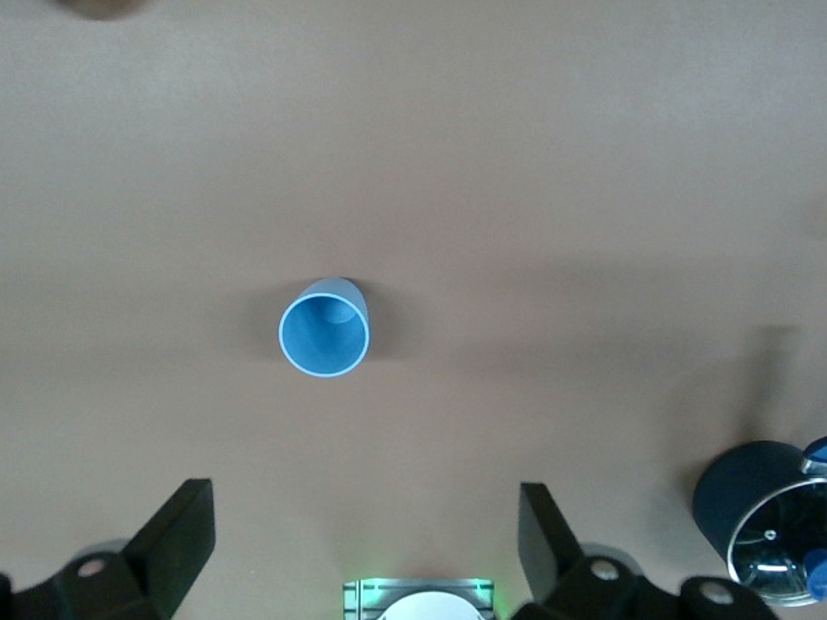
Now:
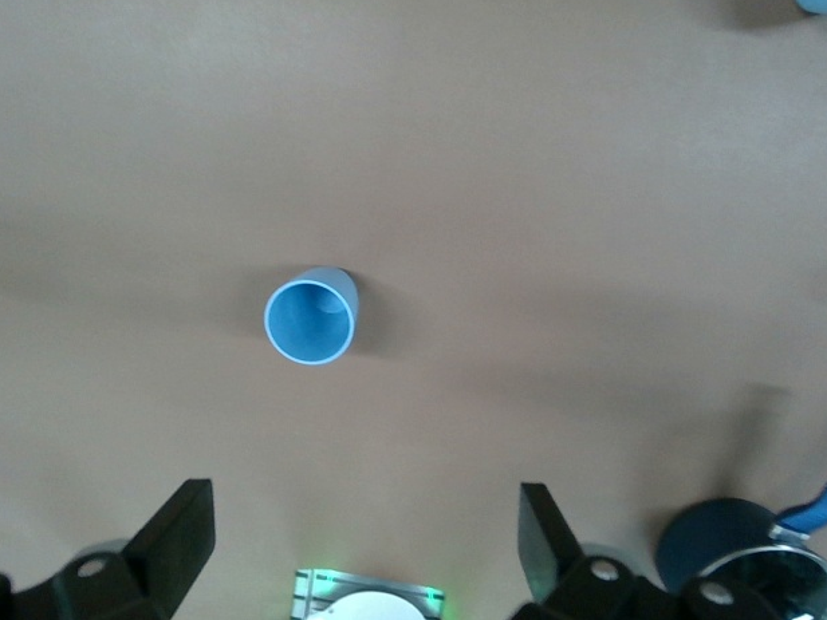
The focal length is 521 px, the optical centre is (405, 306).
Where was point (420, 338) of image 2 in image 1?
[432, 333]
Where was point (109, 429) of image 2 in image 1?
[135, 474]
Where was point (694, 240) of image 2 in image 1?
[685, 195]
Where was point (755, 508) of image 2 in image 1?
[782, 447]
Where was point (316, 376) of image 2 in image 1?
[335, 388]
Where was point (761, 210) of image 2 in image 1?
[745, 156]
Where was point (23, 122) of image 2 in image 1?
[2, 181]
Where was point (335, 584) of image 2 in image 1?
[383, 591]
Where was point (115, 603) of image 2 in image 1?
on the gripper
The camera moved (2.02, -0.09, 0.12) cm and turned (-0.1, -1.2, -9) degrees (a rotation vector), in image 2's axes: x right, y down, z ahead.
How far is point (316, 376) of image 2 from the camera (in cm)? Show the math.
Same point in image 1: (335, 388)
Lens distortion: small
Corrected for the turn = (335, 388) rotated by (0.1, 1.2, 9) degrees = (334, 376)
Parallax in x = 334 - 316 = 18 px
Pixels from centre = 334 - 405 = -71 px
Depth = (focal length * move right - pixels from centre * move ahead) / parallax = (521 * 2.02 - (-71) * 0.12) / 18 = (1052.42 - (-8.52)) / 18 = 1060.94 / 18 = 58.9 cm
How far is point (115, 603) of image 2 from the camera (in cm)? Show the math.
Same point in image 1: it moves with the camera, so can't triangulate
Depth by eye: about 9.5 cm
